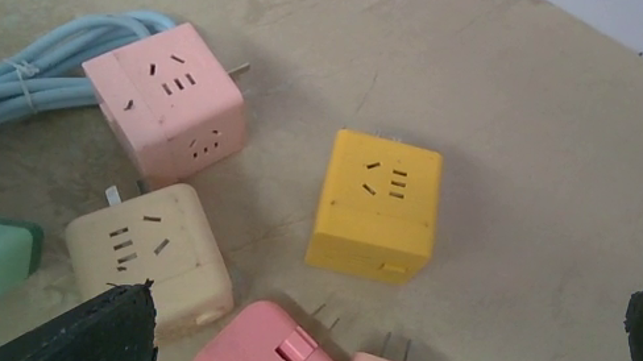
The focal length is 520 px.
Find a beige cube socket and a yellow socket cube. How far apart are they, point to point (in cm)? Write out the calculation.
Beige cube socket: pixel (153, 236), depth ≈ 22.5 cm
Yellow socket cube: pixel (378, 206), depth ≈ 25.5 cm
Gap in the image plane ≈ 9.9 cm
Depth gap = 25.5 - 22.5 = 3.0 cm
Total distance = sqrt(gap in the image plane^2 + depth gap^2) = sqrt(9.9^2 + 3.0^2) = 10.3 cm
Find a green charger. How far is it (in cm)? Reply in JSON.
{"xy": [0, 247], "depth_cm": 21.7}
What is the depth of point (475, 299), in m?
0.305
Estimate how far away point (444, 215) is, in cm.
32.8
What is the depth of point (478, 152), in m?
0.357
